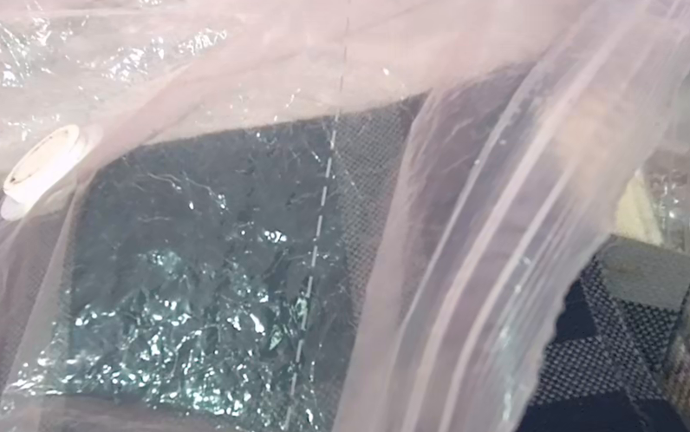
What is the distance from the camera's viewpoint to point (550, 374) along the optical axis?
7.79 inches

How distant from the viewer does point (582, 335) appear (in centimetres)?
20.7

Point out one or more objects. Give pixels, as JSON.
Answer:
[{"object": "vacuum bag", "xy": [505, 232]}]

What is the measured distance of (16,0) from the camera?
40.9 centimetres

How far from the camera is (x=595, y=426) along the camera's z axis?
185mm

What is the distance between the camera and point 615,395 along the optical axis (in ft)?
0.627

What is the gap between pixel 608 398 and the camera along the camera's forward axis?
0.190 meters
